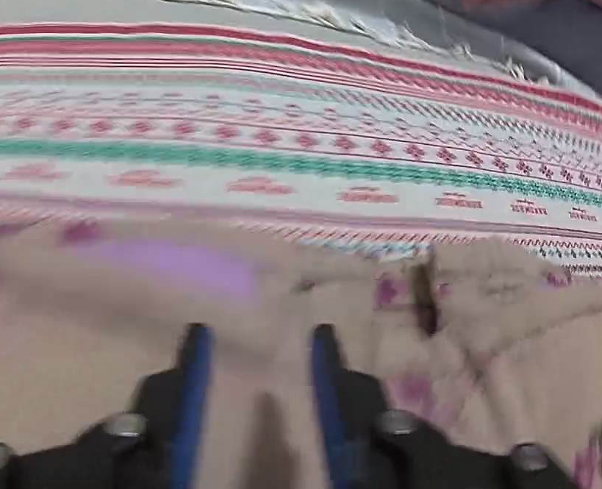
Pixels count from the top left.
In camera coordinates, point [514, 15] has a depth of 44.0 cm.
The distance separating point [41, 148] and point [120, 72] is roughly 9.5 cm.
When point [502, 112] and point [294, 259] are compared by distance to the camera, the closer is point [294, 259].
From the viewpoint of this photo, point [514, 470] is 7.1 cm away.
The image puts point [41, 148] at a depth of 24.9 cm.
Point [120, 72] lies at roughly 30.6 cm from the camera.
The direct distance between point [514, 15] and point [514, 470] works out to 52.4 cm.
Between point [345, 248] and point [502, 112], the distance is 25.0 cm.
